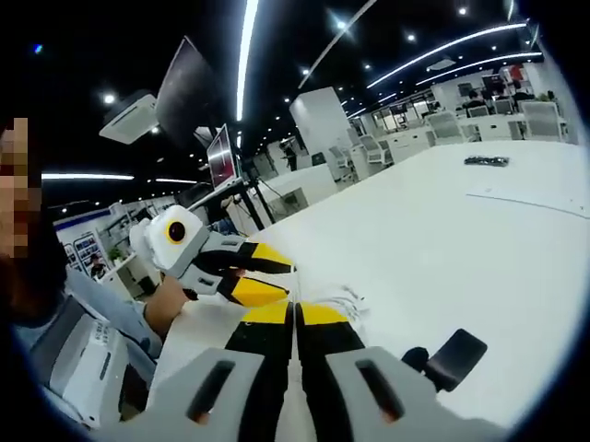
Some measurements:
The actual distance between the surface at x=439, y=189 and the surface at x=218, y=342 is close to 50.5 cm.
From the viewpoint of this photo, the surface at x=218, y=342 is 20.1 cm away.
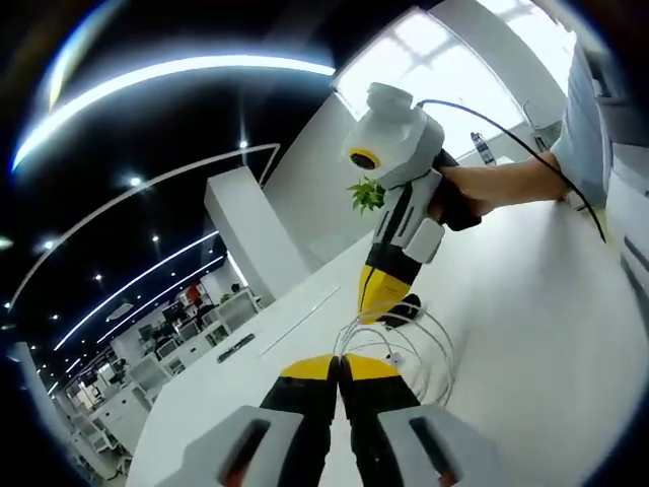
The actual distance between the surface at x=189, y=237 and the surface at x=296, y=346 is close to 471.8 cm.
From the viewpoint of this photo, the surface at x=371, y=224 is 275.4 cm away.
